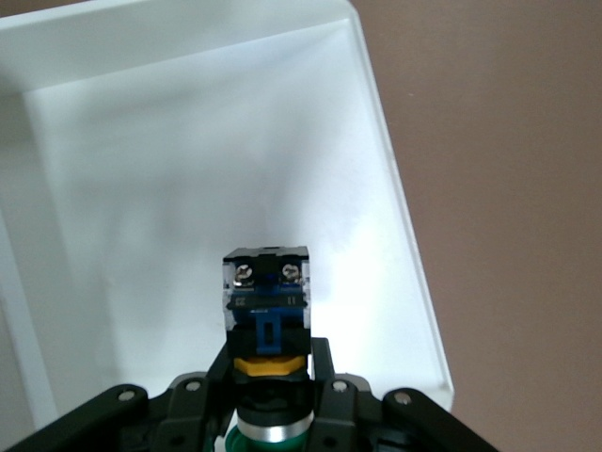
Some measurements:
In this image, the depth of the button near x=268, y=311 is roughly 11.7 centimeters.
Between the point at x=279, y=88 and the point at x=275, y=430, the object deeper in the scene is the point at x=279, y=88.
Relative to the camera, the point at x=122, y=143 sits at a depth of 25.2 centimeters.
